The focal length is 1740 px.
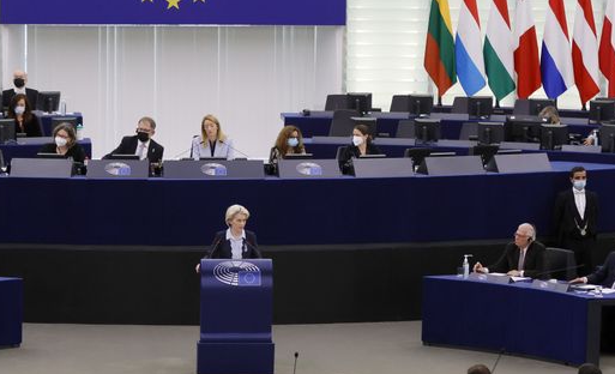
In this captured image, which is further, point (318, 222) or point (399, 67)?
point (399, 67)

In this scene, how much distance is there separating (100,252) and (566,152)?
25.9ft

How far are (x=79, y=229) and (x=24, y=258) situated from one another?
764 millimetres

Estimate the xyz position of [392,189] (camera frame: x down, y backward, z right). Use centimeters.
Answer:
(4, -2145, 104)

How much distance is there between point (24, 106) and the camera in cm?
2782

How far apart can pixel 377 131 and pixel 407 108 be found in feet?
7.33

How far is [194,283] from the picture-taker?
21.1 meters

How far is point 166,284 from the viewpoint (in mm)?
20982

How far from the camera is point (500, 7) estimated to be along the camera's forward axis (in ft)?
98.5

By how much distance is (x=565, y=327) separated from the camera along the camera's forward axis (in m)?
19.0

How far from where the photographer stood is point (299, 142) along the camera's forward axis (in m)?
23.3

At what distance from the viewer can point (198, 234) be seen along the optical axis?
21005 mm

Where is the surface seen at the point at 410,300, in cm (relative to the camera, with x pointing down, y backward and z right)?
(141, -2170, 128)

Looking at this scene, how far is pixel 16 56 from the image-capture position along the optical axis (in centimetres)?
3345

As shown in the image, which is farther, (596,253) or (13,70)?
(13,70)

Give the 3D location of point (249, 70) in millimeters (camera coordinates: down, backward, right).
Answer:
(-2262, -33906, -1119)

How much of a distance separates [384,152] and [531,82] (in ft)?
12.4

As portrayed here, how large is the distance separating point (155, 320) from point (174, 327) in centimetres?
27

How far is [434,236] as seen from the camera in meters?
21.7

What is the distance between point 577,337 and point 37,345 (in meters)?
6.06

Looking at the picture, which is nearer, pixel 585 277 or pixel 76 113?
pixel 585 277
